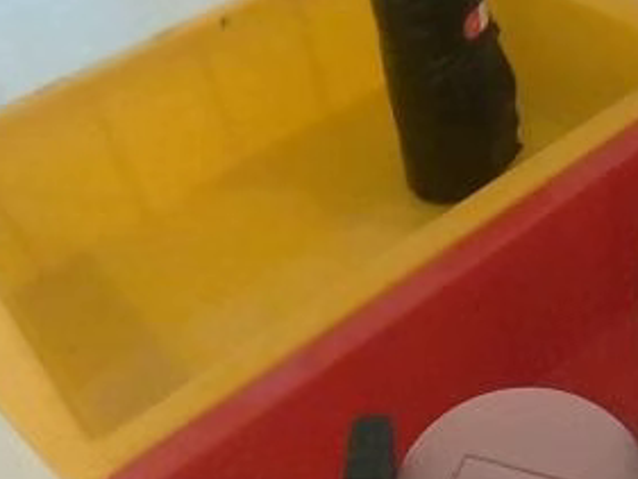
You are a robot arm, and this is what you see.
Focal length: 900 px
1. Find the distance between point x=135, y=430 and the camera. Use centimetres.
22.2
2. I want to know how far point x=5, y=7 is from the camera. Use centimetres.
57.3
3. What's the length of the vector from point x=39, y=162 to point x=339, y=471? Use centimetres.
18.6
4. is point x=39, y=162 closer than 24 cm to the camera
nope
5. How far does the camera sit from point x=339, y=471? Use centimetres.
24.1
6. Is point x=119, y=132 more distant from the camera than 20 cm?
yep
